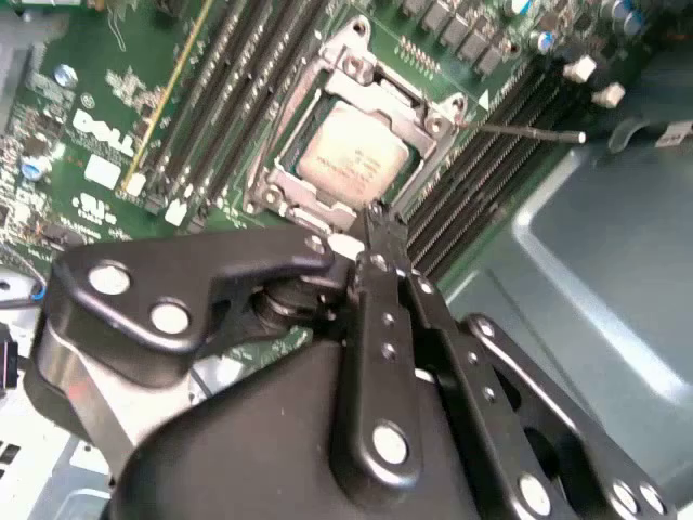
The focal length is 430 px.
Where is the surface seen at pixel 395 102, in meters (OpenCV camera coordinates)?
(0.022, -0.069, 0.189)

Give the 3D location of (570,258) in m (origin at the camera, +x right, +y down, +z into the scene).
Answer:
(0.100, 0.000, 0.190)

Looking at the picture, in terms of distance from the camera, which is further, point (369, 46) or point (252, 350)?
point (252, 350)

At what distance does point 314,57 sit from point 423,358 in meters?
0.137

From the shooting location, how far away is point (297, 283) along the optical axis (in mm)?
109

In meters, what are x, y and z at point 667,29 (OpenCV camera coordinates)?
(0.143, -0.101, 0.189)

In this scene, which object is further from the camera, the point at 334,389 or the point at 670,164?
the point at 670,164

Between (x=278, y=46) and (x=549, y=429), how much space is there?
168 millimetres

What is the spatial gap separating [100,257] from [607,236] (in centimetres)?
18.6

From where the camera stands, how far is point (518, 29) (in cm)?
18.4

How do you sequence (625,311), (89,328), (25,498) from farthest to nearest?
(25,498) > (625,311) > (89,328)

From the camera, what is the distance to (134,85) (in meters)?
0.181

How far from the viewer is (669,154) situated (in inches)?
6.75

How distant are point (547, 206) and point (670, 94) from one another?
0.220ft

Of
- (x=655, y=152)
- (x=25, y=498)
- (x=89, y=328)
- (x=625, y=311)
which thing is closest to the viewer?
(x=89, y=328)

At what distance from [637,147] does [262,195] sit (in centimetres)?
17.0

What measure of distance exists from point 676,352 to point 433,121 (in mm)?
128

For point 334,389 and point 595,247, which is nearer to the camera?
point 334,389

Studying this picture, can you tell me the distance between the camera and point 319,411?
2.82 inches

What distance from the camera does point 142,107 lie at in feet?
0.609

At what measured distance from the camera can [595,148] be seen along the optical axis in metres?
0.208

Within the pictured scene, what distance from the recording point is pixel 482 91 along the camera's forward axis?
195 millimetres

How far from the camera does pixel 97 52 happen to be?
17.4 cm
